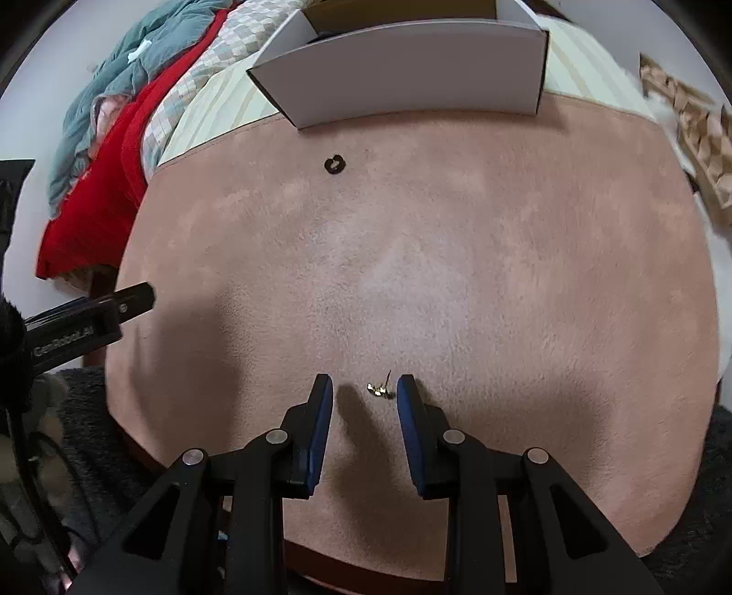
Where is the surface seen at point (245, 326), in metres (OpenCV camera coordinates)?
(-0.074, 0.009, 0.166)

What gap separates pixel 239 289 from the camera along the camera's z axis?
6.83 inches

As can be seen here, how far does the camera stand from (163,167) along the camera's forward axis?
0.862 feet

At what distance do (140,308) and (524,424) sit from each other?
228mm

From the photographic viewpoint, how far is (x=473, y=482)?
5.8cm

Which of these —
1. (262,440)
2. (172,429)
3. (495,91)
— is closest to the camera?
(262,440)

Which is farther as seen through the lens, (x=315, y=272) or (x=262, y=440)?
(x=315, y=272)

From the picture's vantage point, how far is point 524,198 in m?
0.126

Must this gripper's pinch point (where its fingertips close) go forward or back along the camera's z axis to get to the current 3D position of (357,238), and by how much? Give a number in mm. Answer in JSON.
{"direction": "forward", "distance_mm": 23}

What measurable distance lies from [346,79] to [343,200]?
0.276 ft

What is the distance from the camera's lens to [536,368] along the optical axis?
0.367 ft

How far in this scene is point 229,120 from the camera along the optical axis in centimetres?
22.9

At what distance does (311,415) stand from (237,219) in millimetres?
162

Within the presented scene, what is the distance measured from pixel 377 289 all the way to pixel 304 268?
4.6 cm

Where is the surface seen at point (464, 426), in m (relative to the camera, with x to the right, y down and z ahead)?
(0.047, 0.054, 0.118)

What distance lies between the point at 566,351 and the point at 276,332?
15.6 cm

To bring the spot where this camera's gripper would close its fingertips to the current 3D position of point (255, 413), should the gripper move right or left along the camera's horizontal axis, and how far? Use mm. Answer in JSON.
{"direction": "left", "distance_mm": 66}

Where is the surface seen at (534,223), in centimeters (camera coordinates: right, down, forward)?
(8.9, -4.6, 12.2)

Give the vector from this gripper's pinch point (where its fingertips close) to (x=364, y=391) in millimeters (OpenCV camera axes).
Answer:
(-1, 3, 7)

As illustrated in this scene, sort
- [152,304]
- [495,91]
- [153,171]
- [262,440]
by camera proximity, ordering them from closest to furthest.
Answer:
[262,440], [495,91], [152,304], [153,171]

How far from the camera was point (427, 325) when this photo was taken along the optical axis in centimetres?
13.2

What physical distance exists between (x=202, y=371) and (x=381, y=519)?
15.1 centimetres

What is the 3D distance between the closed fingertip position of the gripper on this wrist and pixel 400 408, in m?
0.025

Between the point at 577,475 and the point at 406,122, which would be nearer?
the point at 577,475

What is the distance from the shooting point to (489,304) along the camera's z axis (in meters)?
0.124

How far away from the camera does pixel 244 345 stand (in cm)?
16.4

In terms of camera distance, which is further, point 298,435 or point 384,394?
point 384,394
